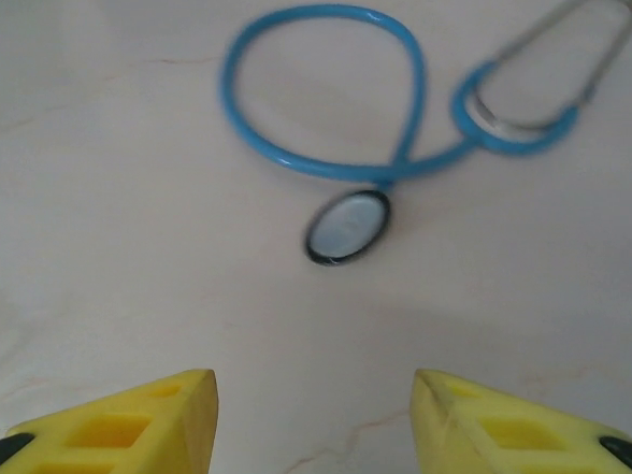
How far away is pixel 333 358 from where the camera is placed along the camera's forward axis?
0.18 metres

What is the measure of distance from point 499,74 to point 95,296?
0.27 meters

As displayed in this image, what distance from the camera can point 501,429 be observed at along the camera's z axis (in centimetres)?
7.2

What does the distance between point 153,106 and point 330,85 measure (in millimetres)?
111

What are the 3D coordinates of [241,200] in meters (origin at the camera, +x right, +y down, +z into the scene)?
(-0.039, -0.019, 0.223)

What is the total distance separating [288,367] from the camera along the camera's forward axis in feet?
0.58

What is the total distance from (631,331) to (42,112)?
34.0 centimetres

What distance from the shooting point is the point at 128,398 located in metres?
0.07

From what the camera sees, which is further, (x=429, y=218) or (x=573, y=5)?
(x=573, y=5)

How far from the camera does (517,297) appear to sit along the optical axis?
0.632 feet

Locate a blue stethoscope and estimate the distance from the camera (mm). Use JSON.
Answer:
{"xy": [347, 225], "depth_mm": 205}

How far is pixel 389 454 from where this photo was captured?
0.16 meters

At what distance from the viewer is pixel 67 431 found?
6.4 centimetres

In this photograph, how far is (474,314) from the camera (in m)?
0.19

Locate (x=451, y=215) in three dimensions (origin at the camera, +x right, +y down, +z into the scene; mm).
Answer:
(69, -11, 216)

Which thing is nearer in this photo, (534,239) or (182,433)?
(182,433)

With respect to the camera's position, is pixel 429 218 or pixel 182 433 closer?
pixel 182 433

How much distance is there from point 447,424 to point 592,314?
154mm
